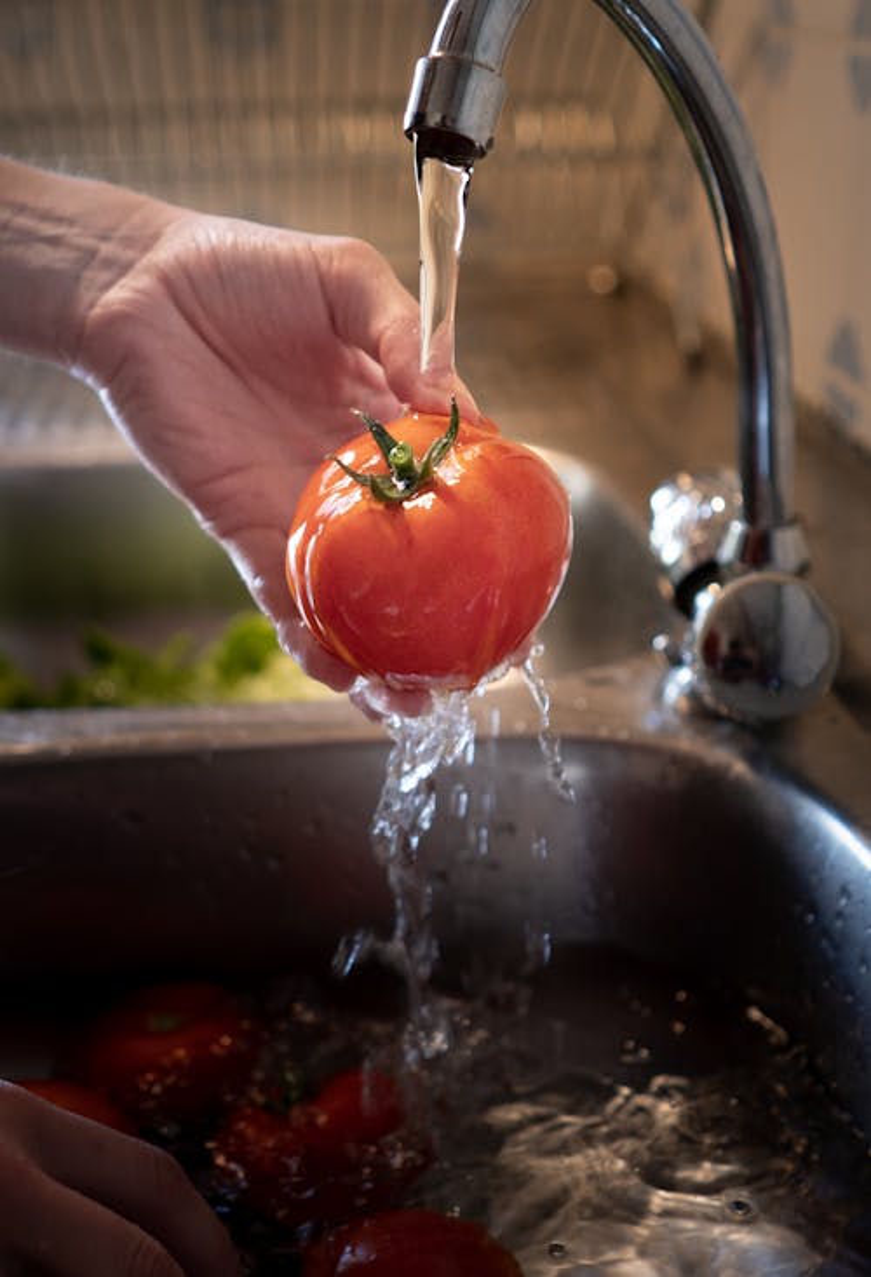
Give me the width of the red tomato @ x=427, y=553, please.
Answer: 8.0cm
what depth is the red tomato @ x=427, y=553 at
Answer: 65.0cm
